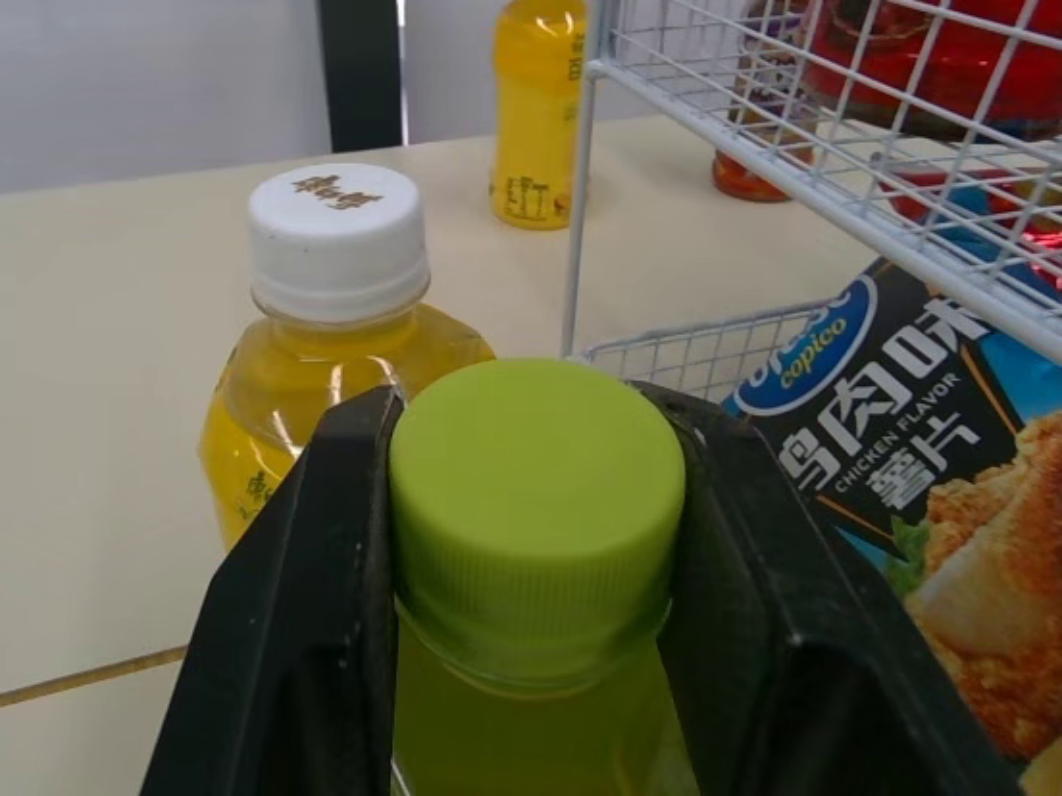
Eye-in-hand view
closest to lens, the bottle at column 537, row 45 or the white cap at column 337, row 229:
white cap
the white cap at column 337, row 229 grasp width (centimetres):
3
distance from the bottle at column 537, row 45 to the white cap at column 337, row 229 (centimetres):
32
